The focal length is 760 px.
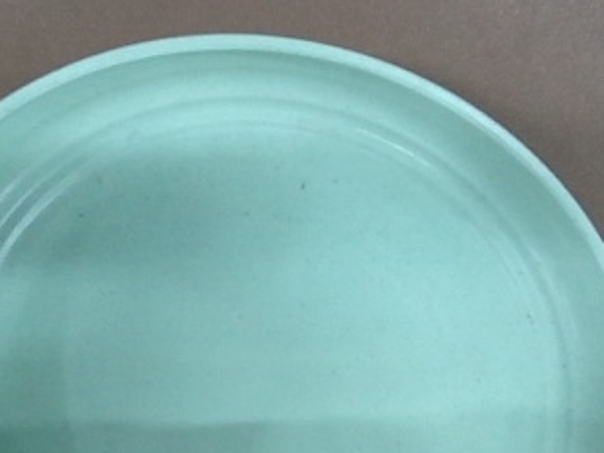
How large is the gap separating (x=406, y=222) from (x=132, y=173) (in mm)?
71

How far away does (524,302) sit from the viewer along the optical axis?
0.632 ft

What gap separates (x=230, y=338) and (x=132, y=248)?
35 mm

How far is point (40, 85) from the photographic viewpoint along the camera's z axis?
0.174 metres

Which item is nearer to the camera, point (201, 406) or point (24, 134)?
point (24, 134)

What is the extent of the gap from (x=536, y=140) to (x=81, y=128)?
115mm

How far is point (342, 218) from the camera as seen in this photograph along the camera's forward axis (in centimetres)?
19.5

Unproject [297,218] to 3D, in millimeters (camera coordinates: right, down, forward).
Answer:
(-1, -2, 196)

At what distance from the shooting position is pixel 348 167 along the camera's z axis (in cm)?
19.2

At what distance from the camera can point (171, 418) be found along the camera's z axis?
20.8 cm

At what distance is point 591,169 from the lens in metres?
0.195

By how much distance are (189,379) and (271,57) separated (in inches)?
3.54

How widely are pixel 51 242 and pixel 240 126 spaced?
0.190ft

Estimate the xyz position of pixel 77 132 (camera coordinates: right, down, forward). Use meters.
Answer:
(-0.055, -0.023, 0.188)

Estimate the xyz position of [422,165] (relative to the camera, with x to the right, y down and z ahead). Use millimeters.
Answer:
(30, -15, 188)

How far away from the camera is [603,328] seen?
0.590 feet

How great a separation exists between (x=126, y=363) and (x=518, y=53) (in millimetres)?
131

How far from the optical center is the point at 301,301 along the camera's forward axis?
20.0 centimetres

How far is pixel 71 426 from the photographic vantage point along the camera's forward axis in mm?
210
